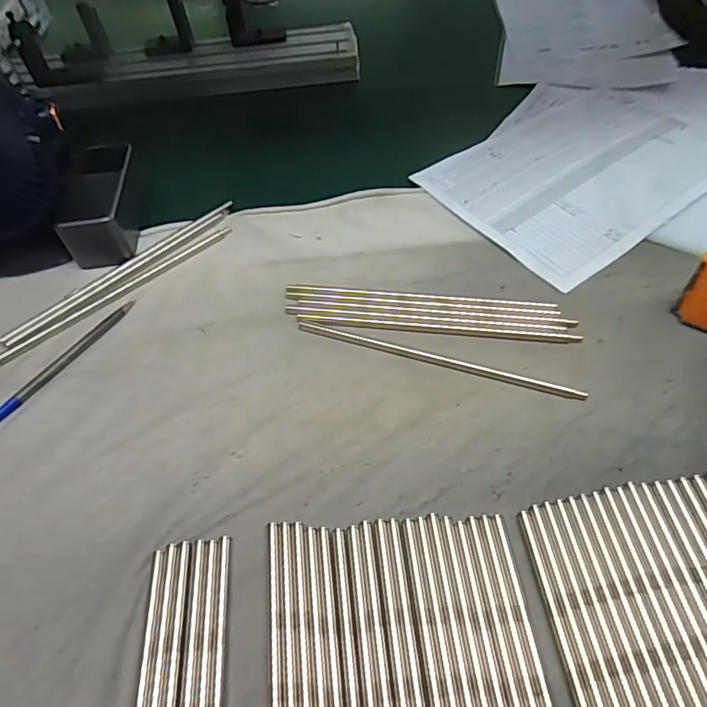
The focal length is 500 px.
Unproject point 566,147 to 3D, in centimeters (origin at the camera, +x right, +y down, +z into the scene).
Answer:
(22.8, -21.8, 53.9)

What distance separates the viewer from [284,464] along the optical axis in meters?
0.344

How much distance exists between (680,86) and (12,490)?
796 mm

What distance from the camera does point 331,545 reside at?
0.991 ft

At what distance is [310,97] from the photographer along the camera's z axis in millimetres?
742

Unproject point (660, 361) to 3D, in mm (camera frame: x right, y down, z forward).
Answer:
(231, 7, 369)

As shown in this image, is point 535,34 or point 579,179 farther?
point 535,34

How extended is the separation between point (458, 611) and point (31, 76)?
77.5cm

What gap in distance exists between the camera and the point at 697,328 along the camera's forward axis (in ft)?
1.257

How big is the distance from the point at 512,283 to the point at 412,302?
3.53 inches

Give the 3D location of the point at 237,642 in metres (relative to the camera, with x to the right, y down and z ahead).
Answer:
(-0.065, 0.163, 0.277)

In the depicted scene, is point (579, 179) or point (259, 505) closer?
point (259, 505)

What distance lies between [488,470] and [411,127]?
1.618 feet

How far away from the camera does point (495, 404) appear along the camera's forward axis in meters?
0.357

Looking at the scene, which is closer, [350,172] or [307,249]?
[307,249]

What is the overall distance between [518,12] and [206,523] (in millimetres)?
842

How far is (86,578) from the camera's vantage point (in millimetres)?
311

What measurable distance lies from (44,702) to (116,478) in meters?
0.133

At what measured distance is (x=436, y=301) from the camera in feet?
1.395

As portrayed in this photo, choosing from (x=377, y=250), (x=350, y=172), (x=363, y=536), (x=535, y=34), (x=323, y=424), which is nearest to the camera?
(x=363, y=536)

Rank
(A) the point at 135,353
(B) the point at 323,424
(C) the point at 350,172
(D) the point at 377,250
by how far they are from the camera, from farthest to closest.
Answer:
1. (C) the point at 350,172
2. (D) the point at 377,250
3. (A) the point at 135,353
4. (B) the point at 323,424

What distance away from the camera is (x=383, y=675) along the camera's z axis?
0.257 meters

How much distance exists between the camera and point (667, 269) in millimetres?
425
